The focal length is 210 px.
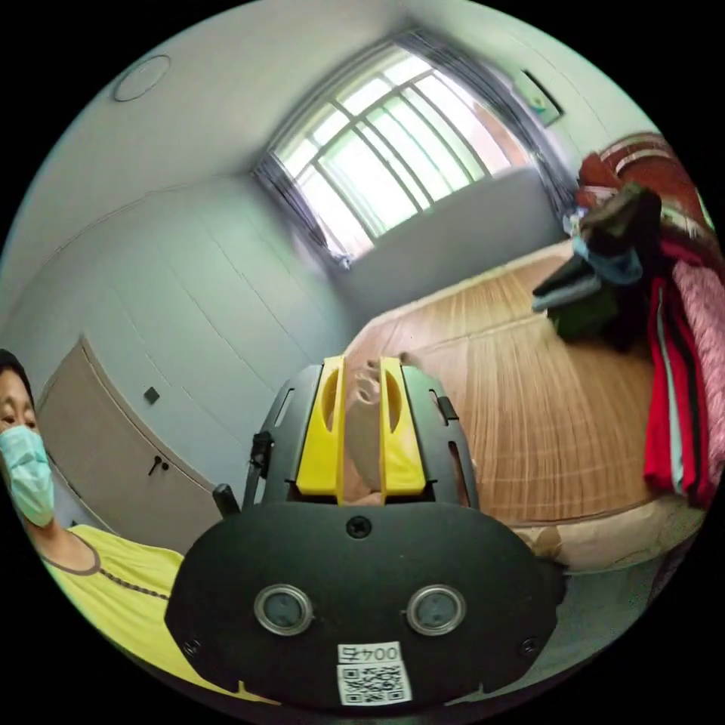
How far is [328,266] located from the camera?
2.431 metres

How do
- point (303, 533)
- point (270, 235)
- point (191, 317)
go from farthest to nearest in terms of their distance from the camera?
point (270, 235) > point (191, 317) > point (303, 533)

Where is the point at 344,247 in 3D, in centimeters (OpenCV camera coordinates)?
(-23.1, -149.1, 231.0)

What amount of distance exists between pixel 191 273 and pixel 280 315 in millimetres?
926

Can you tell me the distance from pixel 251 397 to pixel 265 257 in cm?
141.7

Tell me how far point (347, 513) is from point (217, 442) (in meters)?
1.710

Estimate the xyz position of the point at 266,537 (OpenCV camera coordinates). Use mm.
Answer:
(-25, 43, 41)

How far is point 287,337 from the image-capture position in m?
1.891

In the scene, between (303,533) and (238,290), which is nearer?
(303,533)

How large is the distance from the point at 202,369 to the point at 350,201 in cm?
222.6

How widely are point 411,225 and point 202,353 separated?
2181 millimetres

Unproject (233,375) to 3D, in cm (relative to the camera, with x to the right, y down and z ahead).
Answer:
(-102.6, 4.4, 147.8)

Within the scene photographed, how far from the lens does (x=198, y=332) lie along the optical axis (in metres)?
1.324

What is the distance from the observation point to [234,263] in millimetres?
1621

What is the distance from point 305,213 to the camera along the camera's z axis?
6.619 feet

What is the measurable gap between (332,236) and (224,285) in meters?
1.406

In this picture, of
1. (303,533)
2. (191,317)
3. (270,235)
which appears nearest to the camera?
(303,533)

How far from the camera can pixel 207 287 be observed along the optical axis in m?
1.415

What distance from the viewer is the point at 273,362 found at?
1.742m

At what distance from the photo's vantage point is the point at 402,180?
156.0 centimetres

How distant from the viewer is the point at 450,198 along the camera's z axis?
1.442 metres

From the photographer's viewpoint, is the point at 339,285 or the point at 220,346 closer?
the point at 220,346
